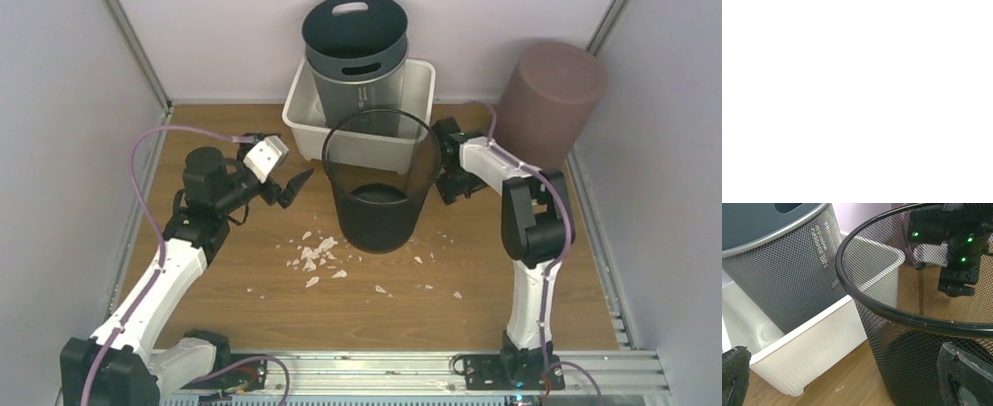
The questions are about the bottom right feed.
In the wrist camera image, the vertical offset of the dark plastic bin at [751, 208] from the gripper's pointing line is 5.5 centimeters up.
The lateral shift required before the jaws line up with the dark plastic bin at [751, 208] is 10.4 centimeters to the left.
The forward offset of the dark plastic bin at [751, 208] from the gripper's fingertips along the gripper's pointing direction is 17.2 centimeters.
